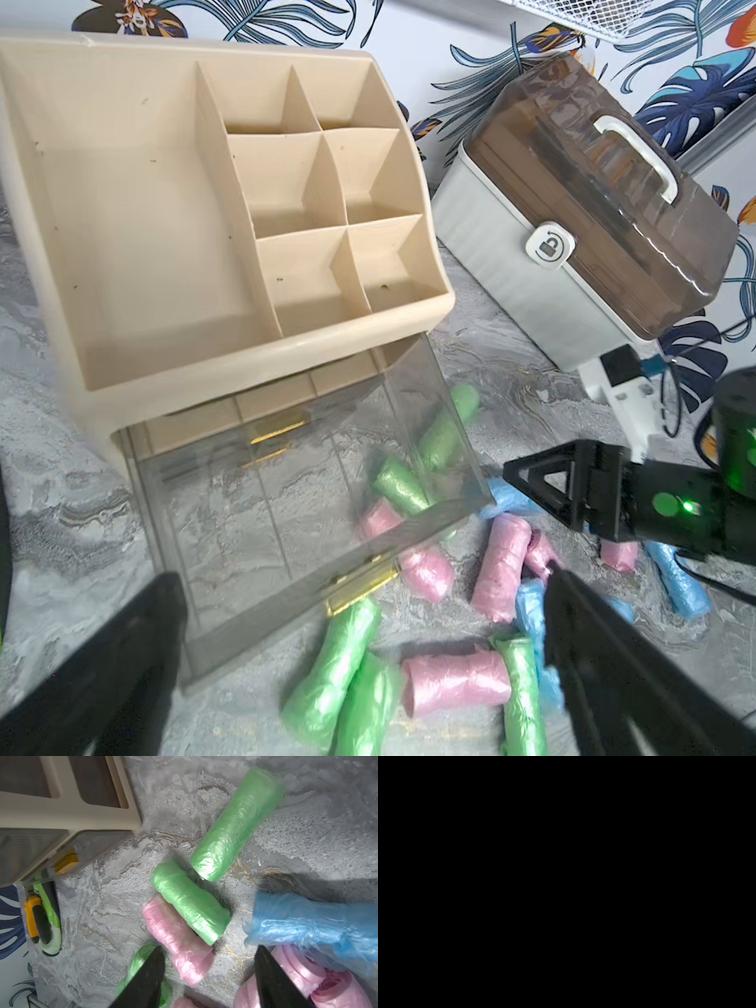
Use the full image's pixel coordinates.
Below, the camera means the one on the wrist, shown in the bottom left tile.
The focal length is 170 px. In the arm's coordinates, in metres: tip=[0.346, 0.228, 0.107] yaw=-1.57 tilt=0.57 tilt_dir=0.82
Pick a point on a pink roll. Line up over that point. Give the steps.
Pink roll: at (177, 942)
Spot straight below the gripper: (251, 900)
Offset right in the image ≈ -0.078 m
Offset up in the image ≈ -0.049 m
Image right, in the arm's axes = (cos(yaw), sin(yaw)) = (cos(-1.57), sin(-1.57)) = (0.001, -1.000)
Image up, in the arm's axes = (-sin(yaw), cos(yaw)) = (1.000, 0.001)
Move = offset right · image right + offset up · image up = -0.078 · (0.001, -1.000) + (-0.049) · (1.000, 0.001) = (-0.049, 0.078) m
Goal = tip + move = (0.346, 0.228) + (-0.049, 0.078) = (0.297, 0.306) m
Length of the move = √((-0.049)² + 0.078²) = 0.092 m
Lined up already (within 0.02 m)? 0.092 ≥ 0.02, so no
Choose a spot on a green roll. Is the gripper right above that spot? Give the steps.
Green roll: at (188, 909)
Spot straight below the gripper: (251, 900)
Offset right in the image ≈ -0.061 m
Offset up in the image ≈ -0.010 m
Image right, in the arm's axes = (cos(yaw), sin(yaw)) = (cos(-1.57), sin(-1.57)) = (0.001, -1.000)
Image up, in the arm's axes = (-sin(yaw), cos(yaw)) = (1.000, 0.001)
Move = offset right · image right + offset up · image up = -0.061 · (0.001, -1.000) + (-0.010) · (1.000, 0.001) = (-0.010, 0.061) m
Goal = tip + move = (0.346, 0.228) + (-0.010, 0.061) = (0.336, 0.289) m
Length of the move = √((-0.010)² + 0.061²) = 0.062 m
Lined up (within 0.02 m)? 0.062 ≥ 0.02, so no
